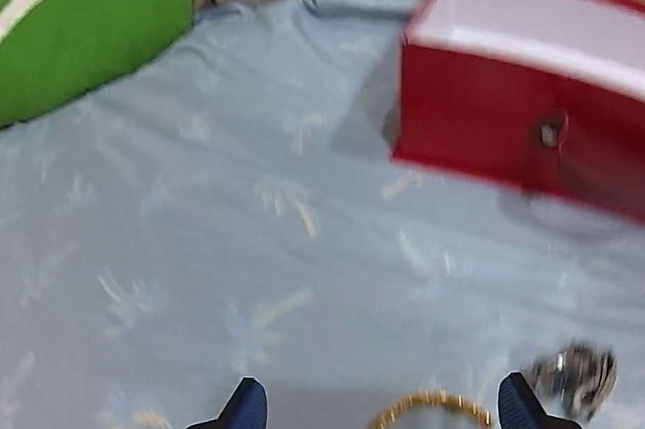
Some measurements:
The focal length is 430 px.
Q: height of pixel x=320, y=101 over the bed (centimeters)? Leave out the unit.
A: 0.0
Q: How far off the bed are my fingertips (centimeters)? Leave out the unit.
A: 4.7
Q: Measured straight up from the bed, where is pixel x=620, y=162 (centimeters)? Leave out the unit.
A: 4.1
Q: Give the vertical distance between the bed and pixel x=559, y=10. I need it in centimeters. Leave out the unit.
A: 7.5
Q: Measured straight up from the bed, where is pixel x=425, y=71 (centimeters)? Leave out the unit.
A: 6.8
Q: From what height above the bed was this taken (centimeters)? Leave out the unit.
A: 16.9
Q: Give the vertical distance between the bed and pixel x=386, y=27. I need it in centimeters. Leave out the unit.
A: 1.7
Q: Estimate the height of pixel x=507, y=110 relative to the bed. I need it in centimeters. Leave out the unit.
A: 5.4
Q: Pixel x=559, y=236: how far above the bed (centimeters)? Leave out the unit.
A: 0.0
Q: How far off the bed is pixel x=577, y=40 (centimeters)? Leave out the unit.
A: 4.9
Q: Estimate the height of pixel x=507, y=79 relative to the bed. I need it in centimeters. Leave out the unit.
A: 7.3
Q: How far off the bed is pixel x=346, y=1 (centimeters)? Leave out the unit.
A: 4.0
